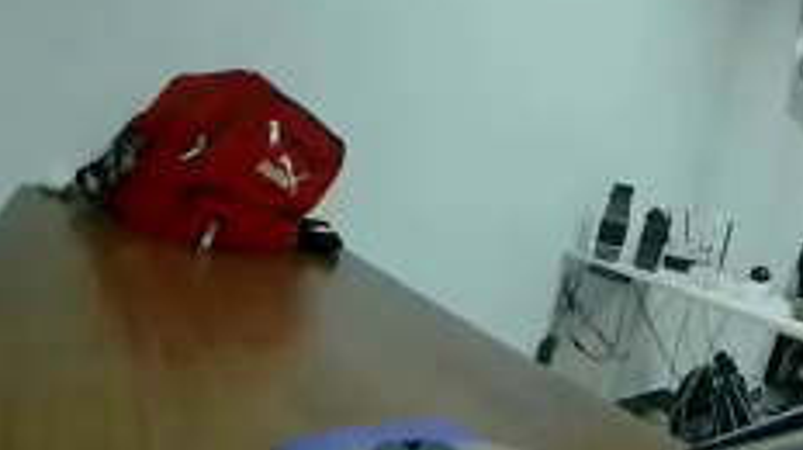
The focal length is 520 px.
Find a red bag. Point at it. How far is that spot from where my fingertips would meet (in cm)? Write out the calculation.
Where the fingertips would meet: pixel (426, 439), depth: about 11.0 cm
Red bag: pixel (223, 164), depth: about 78.4 cm
Forward = object depth - fingertip depth = 78.4 - 11.0 = 67.4 cm
Right of the fingertips: about -26.7 cm
Down from the fingertips: about -10.8 cm
Straight-line distance = sqrt(forward^2 + right^2 + down^2) = sqrt(67.4^2 + (-26.7)^2 + (-10.8)^2) = 73.3 cm
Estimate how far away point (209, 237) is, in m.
0.741
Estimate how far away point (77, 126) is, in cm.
85.9
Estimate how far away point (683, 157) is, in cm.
195.2
